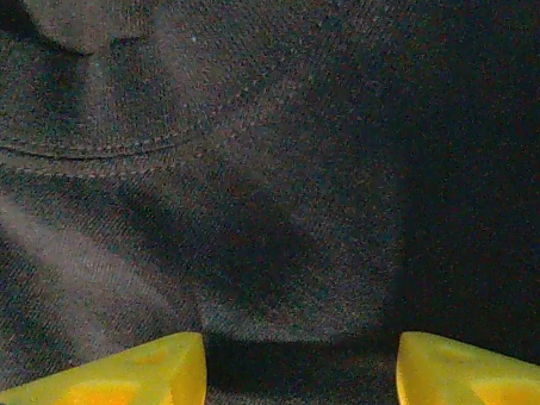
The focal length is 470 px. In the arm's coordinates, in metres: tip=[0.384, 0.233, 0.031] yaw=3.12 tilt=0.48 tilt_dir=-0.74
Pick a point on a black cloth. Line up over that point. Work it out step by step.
Black cloth: at (304, 126)
Going straight down, the gripper lands at: (310, 343)
Gap right in the image ≈ -0.001 m
Gap up in the image ≈ 0.045 m
Image right, in the arm's axes = (cos(yaw), sin(yaw)) = (cos(3.12), sin(3.12)) = (-1.000, 0.022)
Image up, in the arm's axes = (-sin(yaw), cos(yaw)) = (-0.022, -1.000)
Move = gap right × image right + gap up × image up = -0.001 × (-1.000, 0.022) + 0.045 × (-0.022, -1.000) = (0.000, -0.045) m
Target = tip + move = (0.384, 0.233) + (0.000, -0.045) = (0.384, 0.188) m
Length of the move = √(0.000² + (-0.045)²) = 0.045 m
Already lined up (within 0.02 m)? 0.045 ≥ 0.02, so no
